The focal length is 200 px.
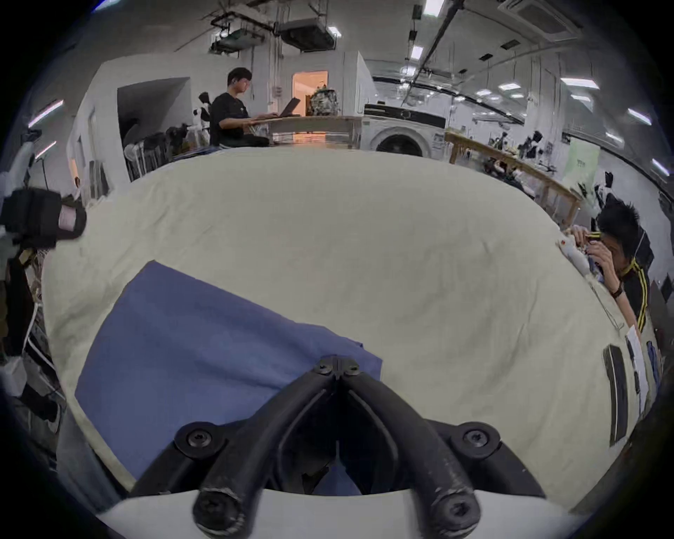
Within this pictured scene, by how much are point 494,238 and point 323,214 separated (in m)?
0.29

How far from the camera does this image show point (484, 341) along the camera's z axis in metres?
0.14

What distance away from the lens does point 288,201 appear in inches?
12.60

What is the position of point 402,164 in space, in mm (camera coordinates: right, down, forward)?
(229, -367, 614)

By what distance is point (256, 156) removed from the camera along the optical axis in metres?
0.65

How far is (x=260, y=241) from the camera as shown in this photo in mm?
234

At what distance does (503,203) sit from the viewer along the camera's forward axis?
1.448 ft

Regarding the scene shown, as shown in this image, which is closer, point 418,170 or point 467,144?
point 418,170

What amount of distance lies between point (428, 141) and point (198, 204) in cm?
142.8

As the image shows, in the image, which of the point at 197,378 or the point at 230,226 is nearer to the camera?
the point at 197,378

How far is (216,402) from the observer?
89 mm

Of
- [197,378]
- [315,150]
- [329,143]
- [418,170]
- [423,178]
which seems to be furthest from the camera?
[329,143]

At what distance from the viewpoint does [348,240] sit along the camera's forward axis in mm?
239

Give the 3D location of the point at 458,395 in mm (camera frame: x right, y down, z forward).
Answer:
(86, 90, 106)

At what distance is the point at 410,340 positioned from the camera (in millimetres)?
143

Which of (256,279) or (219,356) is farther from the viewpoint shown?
(256,279)

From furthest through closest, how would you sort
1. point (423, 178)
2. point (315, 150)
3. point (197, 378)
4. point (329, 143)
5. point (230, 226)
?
point (329, 143) > point (315, 150) > point (423, 178) > point (230, 226) > point (197, 378)

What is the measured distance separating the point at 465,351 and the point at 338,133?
1.83 m

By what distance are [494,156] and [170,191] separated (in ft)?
6.04

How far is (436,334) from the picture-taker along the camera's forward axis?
0.479 feet

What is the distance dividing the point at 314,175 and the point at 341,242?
0.937 feet

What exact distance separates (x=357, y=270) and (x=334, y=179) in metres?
0.30

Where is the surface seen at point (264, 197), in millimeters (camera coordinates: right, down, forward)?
(-131, -130, 333)
